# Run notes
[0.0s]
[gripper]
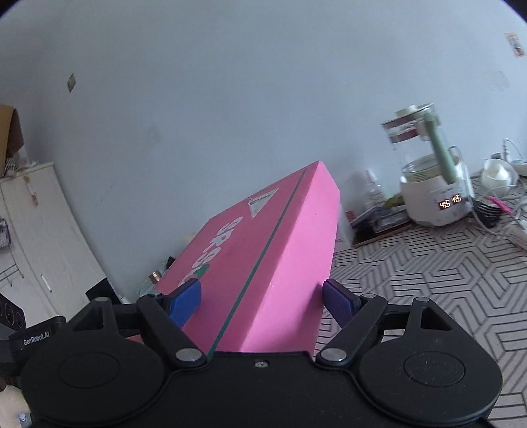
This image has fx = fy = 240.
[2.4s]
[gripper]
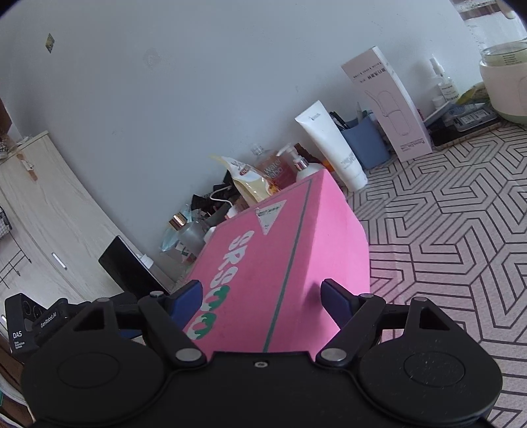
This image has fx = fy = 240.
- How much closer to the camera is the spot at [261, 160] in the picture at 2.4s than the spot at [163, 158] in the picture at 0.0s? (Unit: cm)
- 22.3 cm
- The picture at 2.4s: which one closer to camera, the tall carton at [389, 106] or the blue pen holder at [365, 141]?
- The tall carton
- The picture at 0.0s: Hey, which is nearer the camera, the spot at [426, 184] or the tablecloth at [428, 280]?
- The tablecloth at [428, 280]
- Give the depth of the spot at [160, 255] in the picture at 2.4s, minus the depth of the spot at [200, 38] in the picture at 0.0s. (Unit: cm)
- 45.4 cm
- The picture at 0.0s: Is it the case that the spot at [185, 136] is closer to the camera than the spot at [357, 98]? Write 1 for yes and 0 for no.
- 0
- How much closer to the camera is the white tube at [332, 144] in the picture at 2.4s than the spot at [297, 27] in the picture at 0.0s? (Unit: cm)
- 8.7 cm
